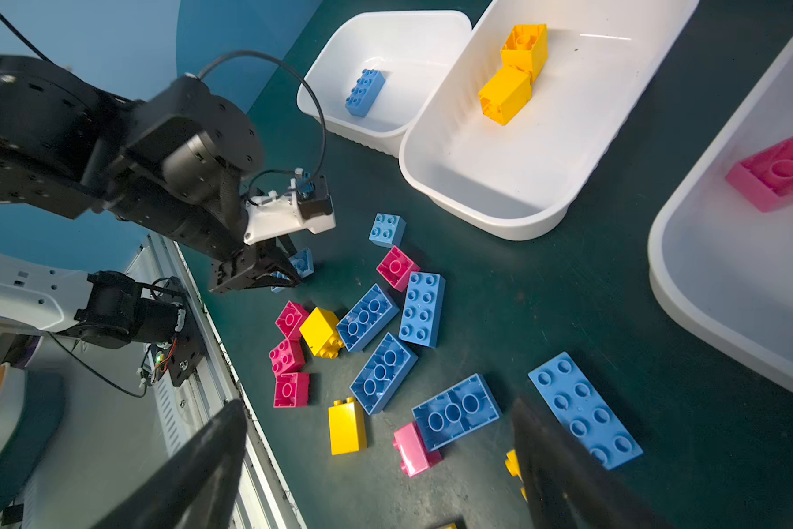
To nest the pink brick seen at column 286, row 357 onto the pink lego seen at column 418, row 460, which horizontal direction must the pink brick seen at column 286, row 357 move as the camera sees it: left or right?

right

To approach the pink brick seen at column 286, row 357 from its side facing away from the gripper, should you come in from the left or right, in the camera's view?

left

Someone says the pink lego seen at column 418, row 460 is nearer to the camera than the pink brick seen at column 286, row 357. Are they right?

yes

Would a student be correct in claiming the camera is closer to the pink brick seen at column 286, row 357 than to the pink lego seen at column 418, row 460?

no

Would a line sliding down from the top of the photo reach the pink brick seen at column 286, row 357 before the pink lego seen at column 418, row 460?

yes

